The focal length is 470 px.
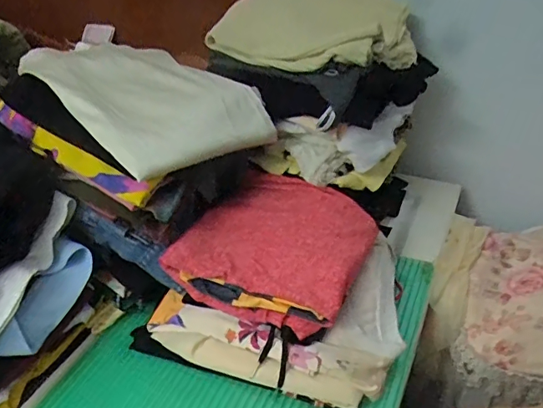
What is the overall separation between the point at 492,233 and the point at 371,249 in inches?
10.73

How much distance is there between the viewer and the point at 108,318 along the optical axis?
67.9 cm

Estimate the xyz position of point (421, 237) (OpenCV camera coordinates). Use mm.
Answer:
(272, 60, 857)

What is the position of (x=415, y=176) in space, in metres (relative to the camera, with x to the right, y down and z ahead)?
(0.288, -0.054, 0.942)

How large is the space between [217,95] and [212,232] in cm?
18.4

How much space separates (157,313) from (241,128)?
0.898ft

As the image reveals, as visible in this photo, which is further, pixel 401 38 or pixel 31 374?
pixel 401 38

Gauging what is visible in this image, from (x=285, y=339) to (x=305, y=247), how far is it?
0.392 ft

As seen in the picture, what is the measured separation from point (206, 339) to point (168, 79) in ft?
1.133

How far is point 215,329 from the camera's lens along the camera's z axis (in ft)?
1.992

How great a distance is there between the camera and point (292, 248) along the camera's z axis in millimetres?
618

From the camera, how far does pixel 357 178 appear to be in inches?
27.84

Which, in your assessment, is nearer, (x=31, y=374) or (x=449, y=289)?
(x=31, y=374)

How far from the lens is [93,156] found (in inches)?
22.19

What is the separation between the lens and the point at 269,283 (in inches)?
22.91

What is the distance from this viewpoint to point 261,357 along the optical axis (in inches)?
22.60

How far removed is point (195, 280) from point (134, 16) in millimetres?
647

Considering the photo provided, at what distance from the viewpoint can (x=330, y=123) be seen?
0.623 m

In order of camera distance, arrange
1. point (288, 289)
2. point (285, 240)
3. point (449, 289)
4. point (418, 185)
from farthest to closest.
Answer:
1. point (418, 185)
2. point (449, 289)
3. point (285, 240)
4. point (288, 289)

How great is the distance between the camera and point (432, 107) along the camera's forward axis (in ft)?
2.737

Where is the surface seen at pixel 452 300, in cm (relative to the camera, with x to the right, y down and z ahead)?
(26.5, 14.1, 69.2)

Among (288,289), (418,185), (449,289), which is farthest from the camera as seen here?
(418,185)
